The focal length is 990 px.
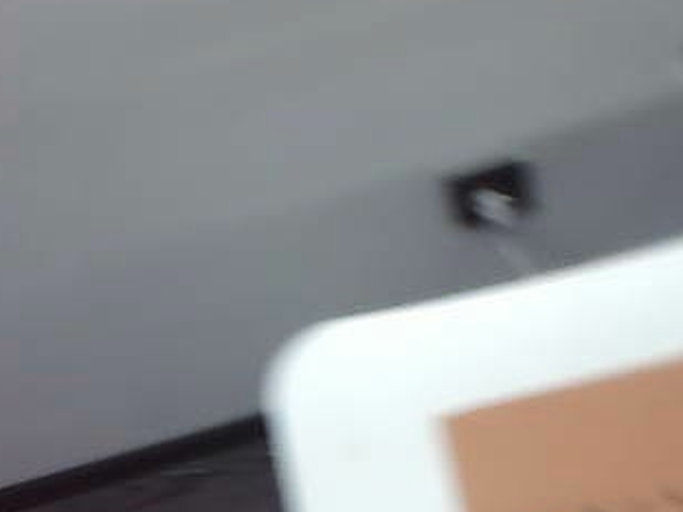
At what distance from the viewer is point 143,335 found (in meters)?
1.165

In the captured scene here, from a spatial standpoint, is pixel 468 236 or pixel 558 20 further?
pixel 468 236

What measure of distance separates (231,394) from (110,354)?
17.3cm

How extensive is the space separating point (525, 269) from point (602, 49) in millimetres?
323

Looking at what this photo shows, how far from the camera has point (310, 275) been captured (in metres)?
1.131

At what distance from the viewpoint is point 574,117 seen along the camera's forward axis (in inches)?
39.45

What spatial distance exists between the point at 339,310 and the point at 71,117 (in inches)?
16.32

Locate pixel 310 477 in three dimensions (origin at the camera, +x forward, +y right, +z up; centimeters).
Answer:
(57.6, -1.7, -12.5)

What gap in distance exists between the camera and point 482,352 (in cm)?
59.7

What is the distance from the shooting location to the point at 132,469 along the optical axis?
4.549 feet

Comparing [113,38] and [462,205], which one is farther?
[462,205]

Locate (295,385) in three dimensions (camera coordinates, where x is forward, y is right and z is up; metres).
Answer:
(0.614, -0.027, -0.078)

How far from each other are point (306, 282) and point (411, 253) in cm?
12.3

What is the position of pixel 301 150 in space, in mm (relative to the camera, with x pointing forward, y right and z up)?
(980, -38, 103)

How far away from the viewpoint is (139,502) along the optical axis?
138.1cm

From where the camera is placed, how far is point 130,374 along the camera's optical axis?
1.220 metres

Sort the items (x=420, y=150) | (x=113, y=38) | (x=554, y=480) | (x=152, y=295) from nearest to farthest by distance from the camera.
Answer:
(x=554, y=480) < (x=113, y=38) < (x=420, y=150) < (x=152, y=295)

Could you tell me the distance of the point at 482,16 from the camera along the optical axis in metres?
0.888

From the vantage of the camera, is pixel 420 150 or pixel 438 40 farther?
pixel 420 150

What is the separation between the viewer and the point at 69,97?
34.85 inches

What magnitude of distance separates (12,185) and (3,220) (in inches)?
1.93

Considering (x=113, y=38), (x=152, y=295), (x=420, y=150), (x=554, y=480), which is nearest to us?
(x=554, y=480)

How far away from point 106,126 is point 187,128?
70mm
